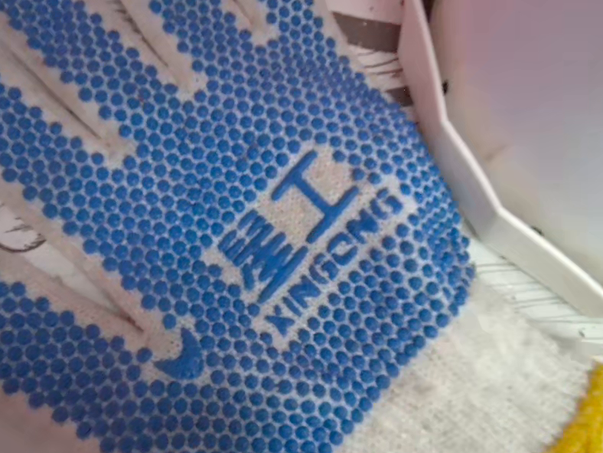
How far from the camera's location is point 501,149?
141 millimetres

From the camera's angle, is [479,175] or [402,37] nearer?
[479,175]

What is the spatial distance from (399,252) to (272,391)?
4.6 centimetres

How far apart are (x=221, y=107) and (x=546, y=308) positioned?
0.11 m

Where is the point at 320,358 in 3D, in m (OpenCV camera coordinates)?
(0.004, 0.032, 0.133)

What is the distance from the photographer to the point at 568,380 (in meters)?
0.14

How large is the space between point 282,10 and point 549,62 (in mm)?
75

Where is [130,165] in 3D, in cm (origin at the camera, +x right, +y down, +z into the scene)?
(-4.7, -1.5, 13.6)

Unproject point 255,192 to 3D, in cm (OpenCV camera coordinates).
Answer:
(-1.4, -0.8, 14.2)

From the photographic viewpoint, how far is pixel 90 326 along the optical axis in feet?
0.40

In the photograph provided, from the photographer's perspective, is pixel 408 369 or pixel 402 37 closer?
pixel 408 369

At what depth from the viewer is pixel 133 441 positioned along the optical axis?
0.369ft

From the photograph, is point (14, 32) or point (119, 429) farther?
point (14, 32)

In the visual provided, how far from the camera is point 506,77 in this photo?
132mm

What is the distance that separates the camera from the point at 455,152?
145mm

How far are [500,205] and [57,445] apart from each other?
130mm

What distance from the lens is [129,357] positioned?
12.0 cm

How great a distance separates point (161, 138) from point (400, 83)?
0.253 ft

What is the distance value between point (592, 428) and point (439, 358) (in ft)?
0.14

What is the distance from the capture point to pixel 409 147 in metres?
0.15

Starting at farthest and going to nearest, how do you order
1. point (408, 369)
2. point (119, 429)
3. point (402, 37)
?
point (402, 37) → point (408, 369) → point (119, 429)

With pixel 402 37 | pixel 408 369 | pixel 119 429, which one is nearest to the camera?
pixel 119 429

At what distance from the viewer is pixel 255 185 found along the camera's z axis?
0.14m
